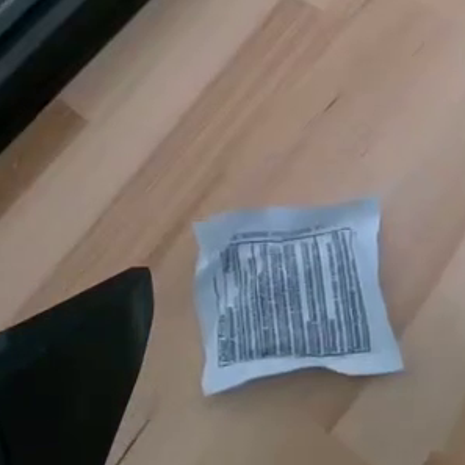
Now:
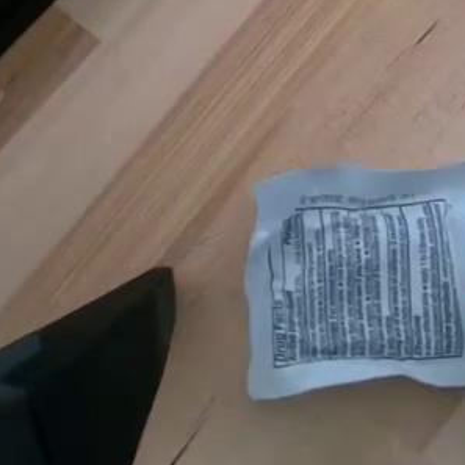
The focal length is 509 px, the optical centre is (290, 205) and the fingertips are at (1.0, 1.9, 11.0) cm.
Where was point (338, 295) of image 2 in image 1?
[268, 307]
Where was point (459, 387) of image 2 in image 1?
[366, 375]
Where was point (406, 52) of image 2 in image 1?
[319, 116]
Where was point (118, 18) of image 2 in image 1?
[104, 102]
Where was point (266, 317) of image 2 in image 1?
[214, 328]
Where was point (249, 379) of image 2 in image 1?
[203, 376]
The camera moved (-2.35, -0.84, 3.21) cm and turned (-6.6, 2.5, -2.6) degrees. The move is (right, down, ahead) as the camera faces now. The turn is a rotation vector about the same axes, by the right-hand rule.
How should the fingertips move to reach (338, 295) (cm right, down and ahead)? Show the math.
Match in image 1: (268, 307)
Lens distortion: small
Corrected for the turn = (268, 307) rotated by (6.6, -2.5, 2.6) degrees = (243, 246)
Parallax in x = 243 - 338 = -95 px
Pixels from centre = 243 - 290 = -47 px
Depth = (focal length · move right - pixels from centre · move ahead) / parallax = (509 · (-2.35) - (-47) · 3.21) / (-95) = (-1196.15 - (-150.87)) / (-95) = -1045.28 / (-95) = 11.0 cm
Right of the camera = (x - centre x) · depth / focal length = (338 - 290) · 11.0 / 509 = 1.0 cm
Down from the camera = (y - centre y) · depth / focal length = (295 - 205) · 11.0 / 509 = 1.9 cm
Offset = (right, down, depth) - fingertips = (1.0, 1.9, 11.0) - (1.0, 1.9, 11.0) = (0.0, 0.0, 0.0) cm
Between the fingers? yes
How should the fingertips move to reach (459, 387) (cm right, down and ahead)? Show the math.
Match in image 1: (366, 375)
Lens distortion: small
Corrected for the turn = (366, 375) rotated by (6.6, -2.5, 2.6) degrees = (335, 314)
Parallax in x = 335 - 459 = -124 px
Pixels from centre = 335 - 290 = 45 px
Depth = (focal length · move right - pixels from centre · move ahead) / parallax = (509 · (-2.35) - 45 · 3.21) / (-124) = (-1196.15 - 144.45) / (-124) = -1340.6 / (-124) = 10.8 cm
Right of the camera = (x - centre x) · depth / focal length = (459 - 290) · 10.8 / 509 = 3.6 cm
Down from the camera = (y - centre y) · depth / focal length = (387 - 205) · 10.8 / 509 = 3.9 cm
Offset = (right, down, depth) - fingertips = (3.6, 3.9, 10.8) - (1.0, 1.9, 11.0) = (2.6, 2.0, -0.2) cm
Between the fingers? no
